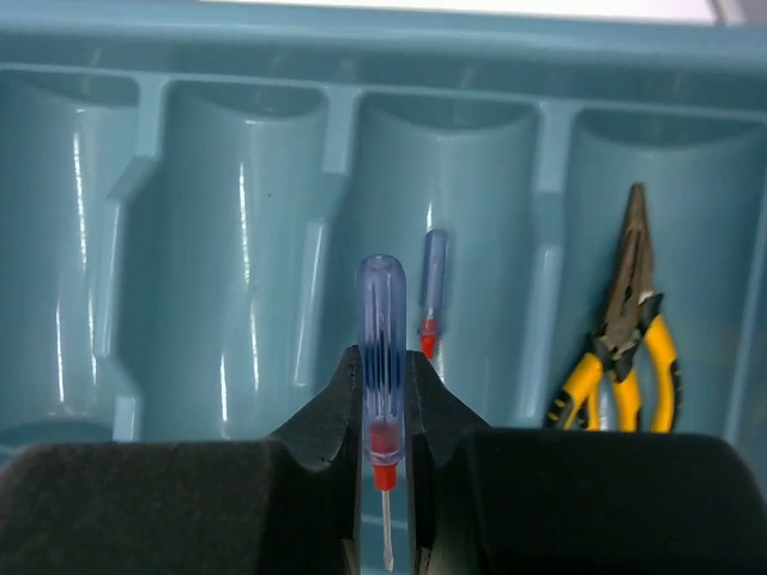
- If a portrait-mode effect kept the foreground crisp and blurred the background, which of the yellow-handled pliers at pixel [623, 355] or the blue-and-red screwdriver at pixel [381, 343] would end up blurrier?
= the yellow-handled pliers
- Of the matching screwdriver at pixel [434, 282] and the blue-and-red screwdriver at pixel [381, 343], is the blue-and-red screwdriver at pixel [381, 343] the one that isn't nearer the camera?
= no
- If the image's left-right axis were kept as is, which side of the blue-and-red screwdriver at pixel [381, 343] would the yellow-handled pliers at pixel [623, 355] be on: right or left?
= right
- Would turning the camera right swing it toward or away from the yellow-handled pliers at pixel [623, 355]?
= toward
